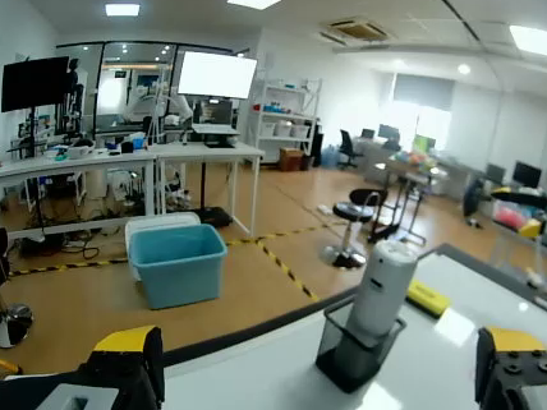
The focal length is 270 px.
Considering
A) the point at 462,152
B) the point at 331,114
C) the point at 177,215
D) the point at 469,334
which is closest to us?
the point at 469,334

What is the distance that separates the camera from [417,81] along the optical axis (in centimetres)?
439.5

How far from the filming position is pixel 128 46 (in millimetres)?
4183

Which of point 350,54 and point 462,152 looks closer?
point 462,152

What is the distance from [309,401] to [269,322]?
5.96 inches

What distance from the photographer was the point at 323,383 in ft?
0.95

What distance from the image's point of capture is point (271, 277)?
179.8 cm

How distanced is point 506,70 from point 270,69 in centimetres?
400.3

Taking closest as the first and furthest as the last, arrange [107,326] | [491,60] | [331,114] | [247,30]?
[107,326], [491,60], [247,30], [331,114]

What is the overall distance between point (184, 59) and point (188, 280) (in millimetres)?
1590

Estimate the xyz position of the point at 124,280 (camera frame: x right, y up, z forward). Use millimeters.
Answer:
(-999, -470, 1542)

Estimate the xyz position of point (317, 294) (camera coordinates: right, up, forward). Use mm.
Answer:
(275, -582, 1677)

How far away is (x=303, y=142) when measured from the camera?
505.0cm

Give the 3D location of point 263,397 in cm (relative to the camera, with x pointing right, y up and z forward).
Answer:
(-2.2, -23.0, 26.7)

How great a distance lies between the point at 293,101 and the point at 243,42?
5.570ft

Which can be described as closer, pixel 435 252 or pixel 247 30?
pixel 435 252

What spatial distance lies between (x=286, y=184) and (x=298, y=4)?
2.60 metres

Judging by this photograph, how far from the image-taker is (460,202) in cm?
419.9

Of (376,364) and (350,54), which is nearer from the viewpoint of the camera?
(376,364)

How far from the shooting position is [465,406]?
0.721ft

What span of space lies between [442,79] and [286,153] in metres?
3.28

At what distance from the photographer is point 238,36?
4.79 meters

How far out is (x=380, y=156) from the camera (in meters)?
4.65
